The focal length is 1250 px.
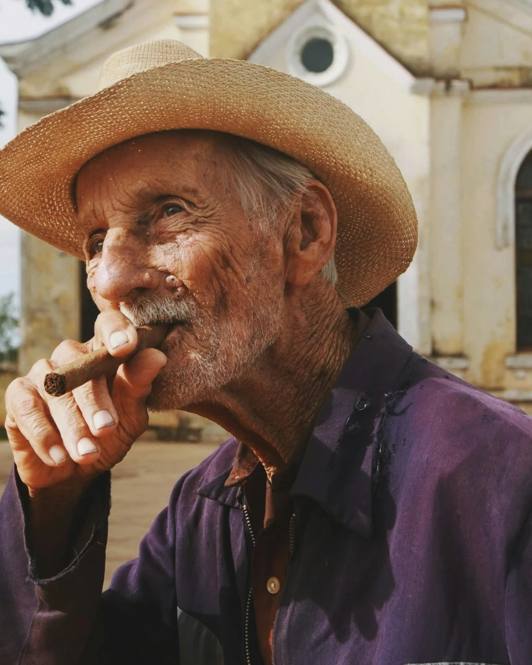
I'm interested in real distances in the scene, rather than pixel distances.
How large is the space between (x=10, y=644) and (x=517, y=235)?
15.9 metres

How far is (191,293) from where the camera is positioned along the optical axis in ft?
6.08

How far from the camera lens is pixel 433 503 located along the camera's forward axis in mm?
1578

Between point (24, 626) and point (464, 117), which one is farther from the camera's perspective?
point (464, 117)

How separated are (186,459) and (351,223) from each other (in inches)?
506

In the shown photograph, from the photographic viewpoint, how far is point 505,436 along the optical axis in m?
1.58

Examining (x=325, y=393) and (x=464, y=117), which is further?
(x=464, y=117)

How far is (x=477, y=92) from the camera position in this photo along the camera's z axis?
17.2 meters

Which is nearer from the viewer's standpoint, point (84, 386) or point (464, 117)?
point (84, 386)

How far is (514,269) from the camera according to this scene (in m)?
17.0

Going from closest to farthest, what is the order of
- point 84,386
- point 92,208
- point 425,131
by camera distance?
1. point 84,386
2. point 92,208
3. point 425,131

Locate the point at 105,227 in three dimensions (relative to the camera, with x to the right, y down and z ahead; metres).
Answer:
(-0.25, -0.16, 1.94)

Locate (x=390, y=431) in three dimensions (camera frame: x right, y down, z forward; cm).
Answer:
(17, 14, 172)

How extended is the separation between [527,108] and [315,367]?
15839mm

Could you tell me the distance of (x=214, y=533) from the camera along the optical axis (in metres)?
2.03

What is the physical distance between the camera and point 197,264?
72.7 inches

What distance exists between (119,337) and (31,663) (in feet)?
1.69

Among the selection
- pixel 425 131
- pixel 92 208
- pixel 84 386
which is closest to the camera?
pixel 84 386

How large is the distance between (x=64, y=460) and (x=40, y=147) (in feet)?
2.15

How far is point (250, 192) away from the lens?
193cm

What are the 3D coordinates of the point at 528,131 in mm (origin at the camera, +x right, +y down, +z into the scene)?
(3634, -2782, 17004)

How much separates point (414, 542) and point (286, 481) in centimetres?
39

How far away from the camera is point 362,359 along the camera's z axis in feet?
6.05
